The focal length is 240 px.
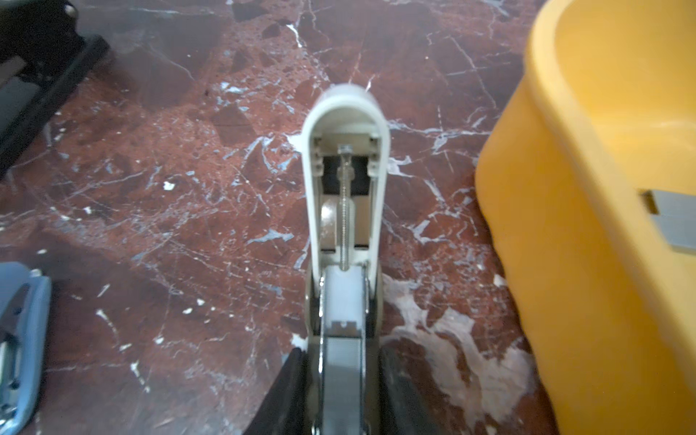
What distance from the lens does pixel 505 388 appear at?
9.4 cm

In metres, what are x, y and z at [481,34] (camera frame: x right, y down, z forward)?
(0.100, -0.121, 0.171)

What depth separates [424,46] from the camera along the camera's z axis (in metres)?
0.169

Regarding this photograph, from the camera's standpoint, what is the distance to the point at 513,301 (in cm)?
10.5

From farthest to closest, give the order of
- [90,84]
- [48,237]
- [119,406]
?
[90,84] → [48,237] → [119,406]

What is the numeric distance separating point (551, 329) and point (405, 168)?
8.6 centimetres

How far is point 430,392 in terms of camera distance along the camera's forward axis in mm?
94

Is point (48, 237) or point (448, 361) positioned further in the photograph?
point (48, 237)

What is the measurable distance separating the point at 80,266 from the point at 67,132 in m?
0.089

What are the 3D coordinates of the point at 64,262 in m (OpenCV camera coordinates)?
(-0.134, 0.020, 0.120)

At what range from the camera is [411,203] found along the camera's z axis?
0.124 metres

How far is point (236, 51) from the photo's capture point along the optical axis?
0.174 meters

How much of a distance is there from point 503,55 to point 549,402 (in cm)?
18.3

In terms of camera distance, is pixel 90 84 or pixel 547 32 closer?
pixel 547 32

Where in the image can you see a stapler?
(345, 124)

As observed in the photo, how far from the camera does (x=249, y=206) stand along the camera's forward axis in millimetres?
127

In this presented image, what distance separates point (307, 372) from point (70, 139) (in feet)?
0.628

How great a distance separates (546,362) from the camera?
3.33 inches
